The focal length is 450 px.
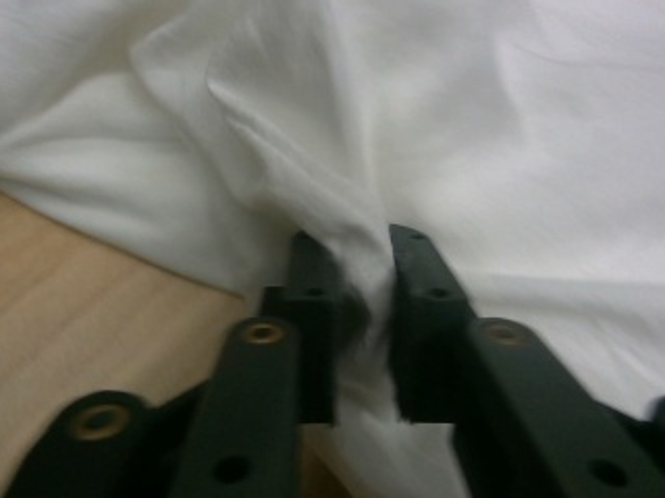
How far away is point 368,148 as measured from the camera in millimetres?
122

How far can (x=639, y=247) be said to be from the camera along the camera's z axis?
0.414 feet

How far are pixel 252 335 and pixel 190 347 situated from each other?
0.115ft

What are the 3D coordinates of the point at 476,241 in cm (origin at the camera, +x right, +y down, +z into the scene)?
(3.7, -0.2, 11.8)

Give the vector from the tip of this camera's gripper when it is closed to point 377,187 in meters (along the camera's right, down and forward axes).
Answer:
(0.006, -0.024, 0.006)

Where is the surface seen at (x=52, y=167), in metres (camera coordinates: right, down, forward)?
(-0.064, -0.019, 0.101)

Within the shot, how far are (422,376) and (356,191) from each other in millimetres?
43

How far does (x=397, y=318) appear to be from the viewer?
8.3 centimetres

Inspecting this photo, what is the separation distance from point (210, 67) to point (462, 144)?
0.243ft

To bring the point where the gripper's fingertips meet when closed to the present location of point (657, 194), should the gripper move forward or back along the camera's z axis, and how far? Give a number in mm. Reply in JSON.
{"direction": "forward", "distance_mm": 29}

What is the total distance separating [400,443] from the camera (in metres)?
0.086

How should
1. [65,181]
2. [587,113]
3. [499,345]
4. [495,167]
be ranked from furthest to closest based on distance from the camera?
[587,113]
[495,167]
[65,181]
[499,345]

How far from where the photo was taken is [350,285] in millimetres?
91

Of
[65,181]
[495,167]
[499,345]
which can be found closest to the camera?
[499,345]

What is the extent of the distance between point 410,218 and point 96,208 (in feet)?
0.249

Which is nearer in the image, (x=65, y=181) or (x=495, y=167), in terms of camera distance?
(x=65, y=181)

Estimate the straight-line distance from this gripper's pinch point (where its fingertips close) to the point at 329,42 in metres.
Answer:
0.061

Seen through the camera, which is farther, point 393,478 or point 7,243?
point 7,243

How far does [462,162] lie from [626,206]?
51 mm

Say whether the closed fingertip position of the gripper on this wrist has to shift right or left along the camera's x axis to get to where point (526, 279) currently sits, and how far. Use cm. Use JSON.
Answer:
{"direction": "right", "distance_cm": 4.3}

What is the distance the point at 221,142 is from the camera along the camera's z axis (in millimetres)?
108

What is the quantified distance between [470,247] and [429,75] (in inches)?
2.47

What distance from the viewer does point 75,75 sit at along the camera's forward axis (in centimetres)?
11.2

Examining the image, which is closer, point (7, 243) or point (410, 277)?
point (410, 277)

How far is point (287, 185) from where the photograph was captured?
0.099 meters

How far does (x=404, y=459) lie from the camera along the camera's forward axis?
0.086 meters

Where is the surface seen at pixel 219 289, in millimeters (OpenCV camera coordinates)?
(-26, 9, 101)
